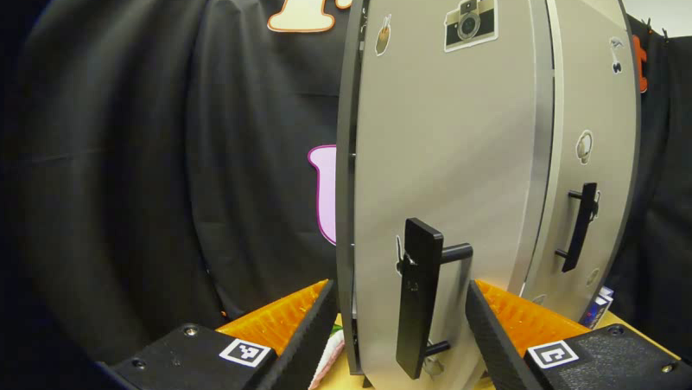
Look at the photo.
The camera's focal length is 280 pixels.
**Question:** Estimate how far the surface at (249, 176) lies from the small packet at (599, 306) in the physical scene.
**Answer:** around 81.8 centimetres

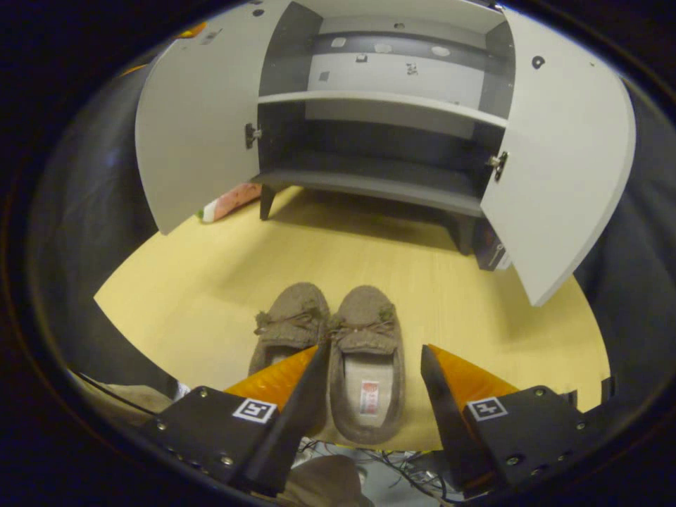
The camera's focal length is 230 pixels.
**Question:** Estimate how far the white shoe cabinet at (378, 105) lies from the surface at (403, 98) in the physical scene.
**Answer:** around 33.2 centimetres

